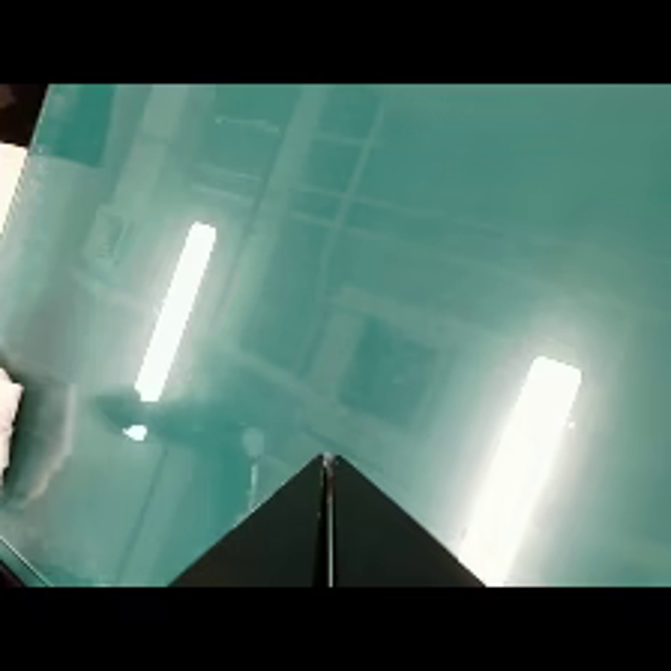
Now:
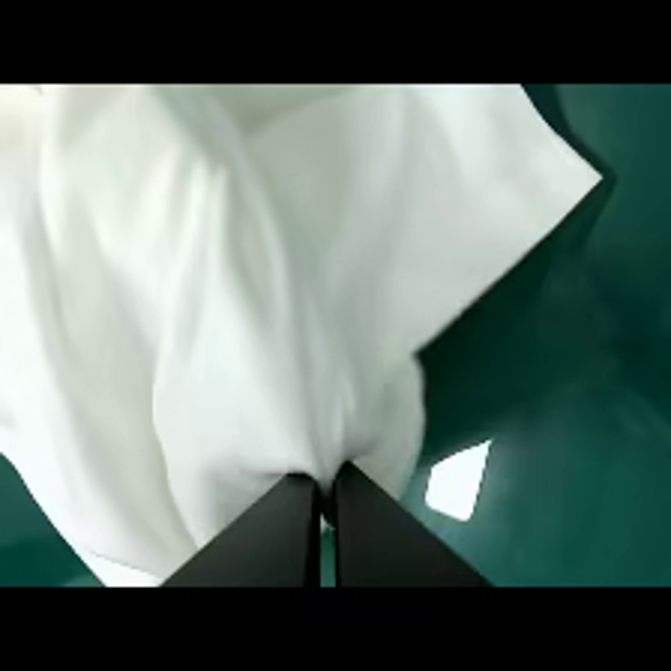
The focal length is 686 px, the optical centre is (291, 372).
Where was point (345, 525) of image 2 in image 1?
on the gripper
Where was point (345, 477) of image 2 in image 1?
on the gripper
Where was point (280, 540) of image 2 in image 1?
on the gripper
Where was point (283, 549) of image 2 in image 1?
on the gripper
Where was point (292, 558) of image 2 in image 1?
on the gripper
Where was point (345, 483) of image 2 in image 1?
on the gripper
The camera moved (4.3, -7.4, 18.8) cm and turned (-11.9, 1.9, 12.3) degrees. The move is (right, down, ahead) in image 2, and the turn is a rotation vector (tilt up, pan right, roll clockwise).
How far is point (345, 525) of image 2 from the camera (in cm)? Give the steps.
Match in image 1: it moves with the camera, so can't triangulate
Estimated depth: about 13.1 cm
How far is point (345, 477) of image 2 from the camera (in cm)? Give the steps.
Match in image 1: it moves with the camera, so can't triangulate
Estimated depth: about 15.0 cm
